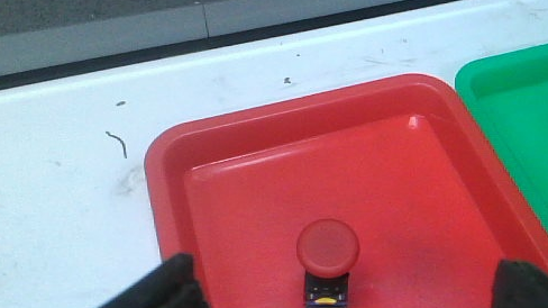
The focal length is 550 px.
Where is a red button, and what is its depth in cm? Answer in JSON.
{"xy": [328, 245], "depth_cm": 32.9}
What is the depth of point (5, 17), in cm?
43.1
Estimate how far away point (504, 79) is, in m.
0.51
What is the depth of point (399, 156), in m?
0.47
